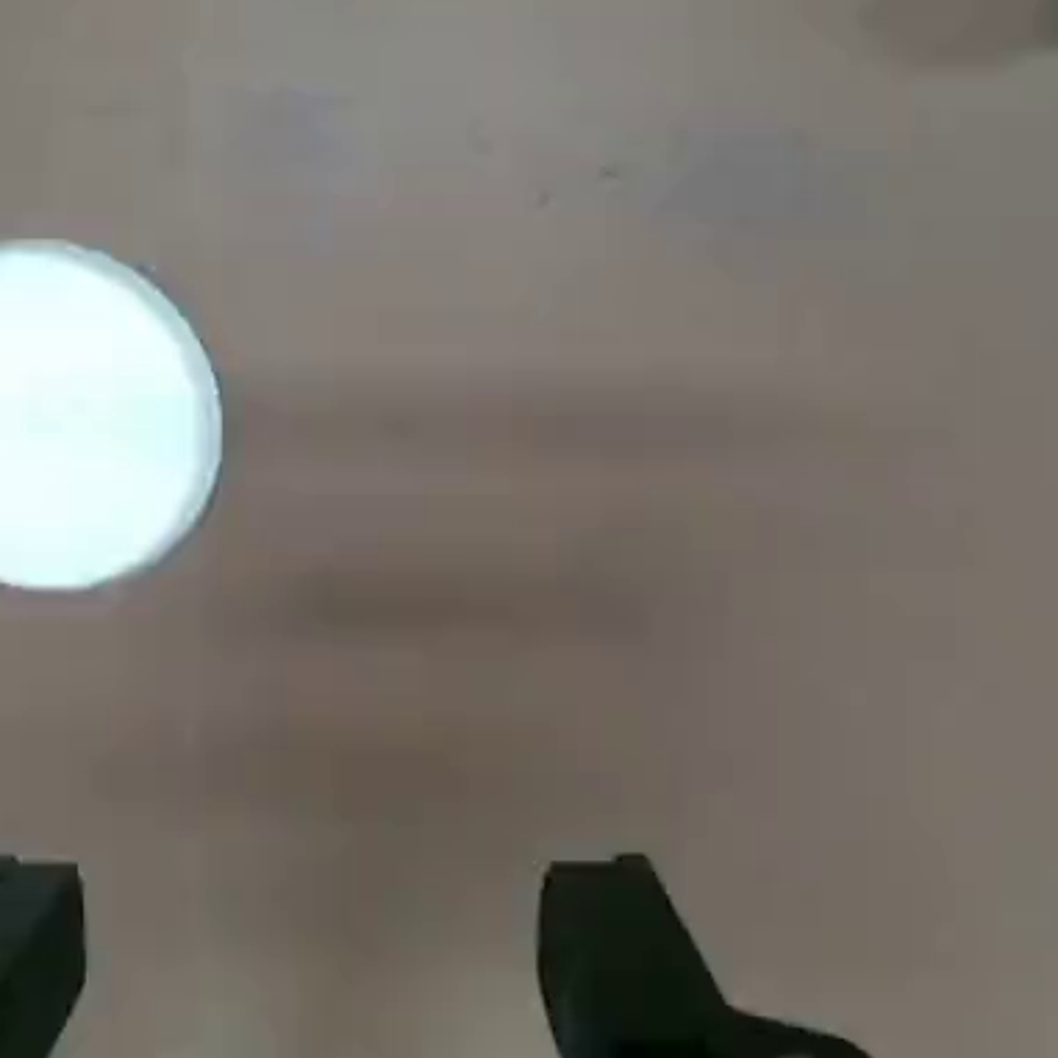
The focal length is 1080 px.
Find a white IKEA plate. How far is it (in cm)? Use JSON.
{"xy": [43, 415], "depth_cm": 53.5}
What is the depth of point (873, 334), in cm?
53.9
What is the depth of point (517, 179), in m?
0.523
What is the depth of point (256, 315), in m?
0.545
